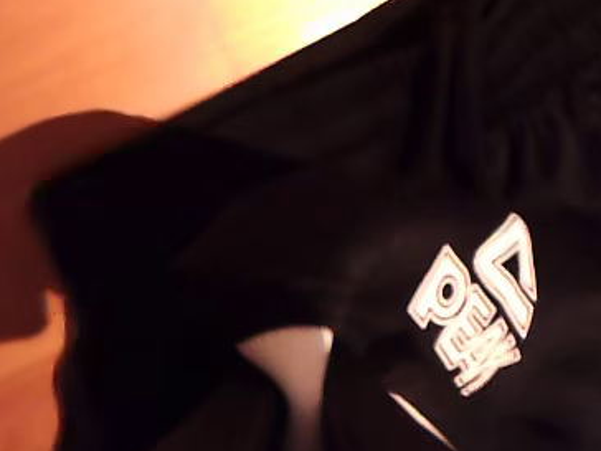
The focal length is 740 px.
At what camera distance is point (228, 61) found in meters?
0.25

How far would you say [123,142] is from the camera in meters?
0.25

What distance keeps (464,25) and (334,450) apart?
0.616 feet

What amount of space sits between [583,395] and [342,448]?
8.60 inches

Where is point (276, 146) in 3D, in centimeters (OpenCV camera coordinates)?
(-0.8, -2.7, 25.3)

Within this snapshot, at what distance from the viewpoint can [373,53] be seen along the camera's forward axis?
25.3 cm

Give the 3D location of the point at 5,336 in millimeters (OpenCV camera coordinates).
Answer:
(-103, 39, 260)

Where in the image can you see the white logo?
(477, 306)

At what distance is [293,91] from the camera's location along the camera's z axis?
25.0 centimetres

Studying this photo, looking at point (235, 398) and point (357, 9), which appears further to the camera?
point (357, 9)

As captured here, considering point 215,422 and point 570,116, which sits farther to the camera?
point 570,116

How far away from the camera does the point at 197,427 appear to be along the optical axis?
96 millimetres

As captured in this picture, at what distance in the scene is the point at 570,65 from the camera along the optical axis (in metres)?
0.27

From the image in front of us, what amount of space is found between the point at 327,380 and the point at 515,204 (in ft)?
0.60

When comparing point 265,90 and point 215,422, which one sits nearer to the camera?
point 215,422

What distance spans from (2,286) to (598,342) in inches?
8.56

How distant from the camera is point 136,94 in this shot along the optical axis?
0.804ft

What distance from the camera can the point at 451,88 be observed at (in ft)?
0.84
